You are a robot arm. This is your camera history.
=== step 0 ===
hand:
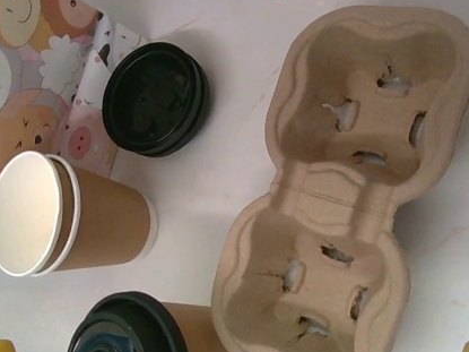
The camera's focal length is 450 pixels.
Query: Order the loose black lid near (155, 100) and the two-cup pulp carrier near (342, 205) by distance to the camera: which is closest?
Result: the two-cup pulp carrier
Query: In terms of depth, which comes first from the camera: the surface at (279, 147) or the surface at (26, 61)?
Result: the surface at (279, 147)
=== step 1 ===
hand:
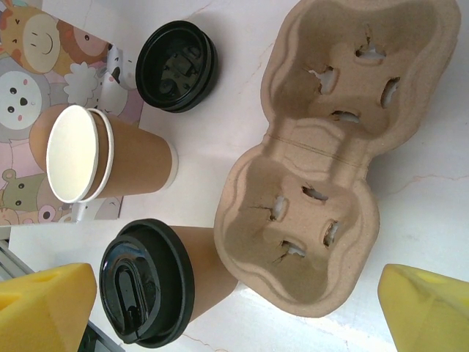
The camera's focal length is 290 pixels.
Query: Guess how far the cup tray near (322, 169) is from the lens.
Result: 0.178 m
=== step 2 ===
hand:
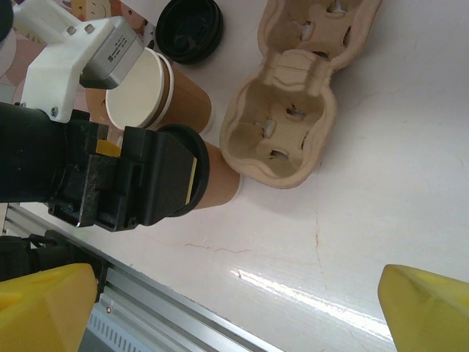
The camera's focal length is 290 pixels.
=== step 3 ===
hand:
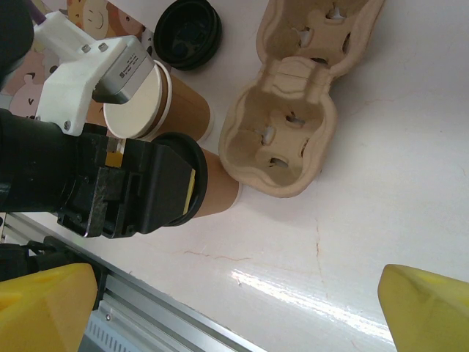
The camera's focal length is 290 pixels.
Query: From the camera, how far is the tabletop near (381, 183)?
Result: 0.254 m
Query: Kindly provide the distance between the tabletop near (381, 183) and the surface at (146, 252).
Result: 0.313 m
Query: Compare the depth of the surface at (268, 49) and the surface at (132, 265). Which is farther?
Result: the surface at (132, 265)
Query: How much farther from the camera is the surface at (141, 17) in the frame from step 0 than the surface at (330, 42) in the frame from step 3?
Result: 0.150 m
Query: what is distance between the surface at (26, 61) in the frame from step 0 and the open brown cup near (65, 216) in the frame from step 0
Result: 0.124 m
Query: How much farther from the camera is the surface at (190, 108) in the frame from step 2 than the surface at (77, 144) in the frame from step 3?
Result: 0.147 m
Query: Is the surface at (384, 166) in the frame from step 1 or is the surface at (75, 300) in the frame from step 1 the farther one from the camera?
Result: the surface at (384, 166) in the frame from step 1
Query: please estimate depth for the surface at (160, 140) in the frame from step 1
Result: 0.312 m
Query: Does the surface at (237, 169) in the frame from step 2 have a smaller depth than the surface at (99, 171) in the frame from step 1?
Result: nope
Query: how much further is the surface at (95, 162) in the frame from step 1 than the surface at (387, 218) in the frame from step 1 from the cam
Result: 0.033 m
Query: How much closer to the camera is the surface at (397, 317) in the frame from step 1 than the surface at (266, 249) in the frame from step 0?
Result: 0.186 m
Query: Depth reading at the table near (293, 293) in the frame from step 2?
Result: 0.289 m
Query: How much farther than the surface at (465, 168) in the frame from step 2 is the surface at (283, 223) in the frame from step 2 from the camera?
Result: 0.077 m
